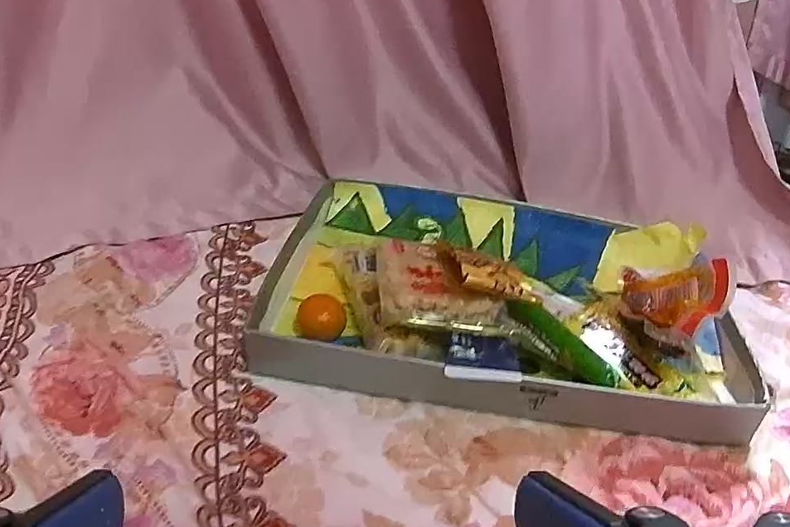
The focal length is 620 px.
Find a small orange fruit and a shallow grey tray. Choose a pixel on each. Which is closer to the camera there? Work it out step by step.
Small orange fruit: pixel (320, 314), depth ≈ 41.1 cm
Shallow grey tray: pixel (505, 400), depth ≈ 35.9 cm
Compare the depths: 35.9 < 41.1
Answer: shallow grey tray
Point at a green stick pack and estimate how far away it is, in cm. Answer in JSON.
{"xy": [559, 339], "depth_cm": 38.3}
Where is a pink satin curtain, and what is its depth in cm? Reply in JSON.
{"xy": [234, 1], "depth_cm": 53.5}
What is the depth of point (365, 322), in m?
0.40
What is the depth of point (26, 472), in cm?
29.8
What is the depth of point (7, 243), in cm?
47.3
